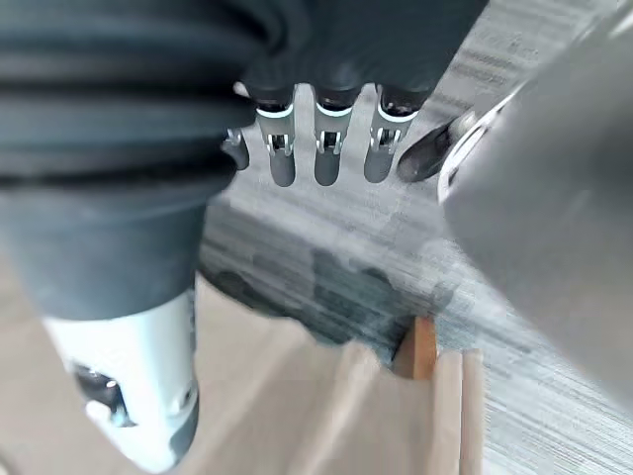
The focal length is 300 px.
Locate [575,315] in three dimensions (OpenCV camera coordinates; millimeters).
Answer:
(140, 35, 156)

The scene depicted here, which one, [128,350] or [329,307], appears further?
[329,307]

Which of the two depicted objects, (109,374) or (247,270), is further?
(247,270)

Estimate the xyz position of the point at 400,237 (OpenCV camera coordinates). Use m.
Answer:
(0.189, -0.025, 0.615)

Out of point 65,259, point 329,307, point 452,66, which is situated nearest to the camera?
point 65,259

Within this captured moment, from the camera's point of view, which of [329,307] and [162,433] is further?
[329,307]

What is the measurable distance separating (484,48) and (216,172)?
25.02 inches

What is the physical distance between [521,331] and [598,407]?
0.204 meters

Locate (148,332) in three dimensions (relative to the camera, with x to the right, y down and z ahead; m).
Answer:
(-0.034, 0.018, 0.064)

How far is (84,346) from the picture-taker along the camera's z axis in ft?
0.204

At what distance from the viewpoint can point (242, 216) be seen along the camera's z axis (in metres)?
0.732

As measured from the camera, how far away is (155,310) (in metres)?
0.063

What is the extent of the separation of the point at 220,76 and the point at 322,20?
23mm

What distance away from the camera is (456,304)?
23.92 inches

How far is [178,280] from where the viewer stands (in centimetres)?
6.5

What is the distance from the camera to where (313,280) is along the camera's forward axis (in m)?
0.705

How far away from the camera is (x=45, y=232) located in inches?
1.94

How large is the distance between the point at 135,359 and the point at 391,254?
60.3cm

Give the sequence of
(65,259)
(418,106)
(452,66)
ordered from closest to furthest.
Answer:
(65,259) < (418,106) < (452,66)

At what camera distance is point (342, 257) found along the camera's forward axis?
2.191ft

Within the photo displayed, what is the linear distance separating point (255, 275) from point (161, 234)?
0.710m

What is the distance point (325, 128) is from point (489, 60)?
53.4cm

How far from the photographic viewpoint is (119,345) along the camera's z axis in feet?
0.206
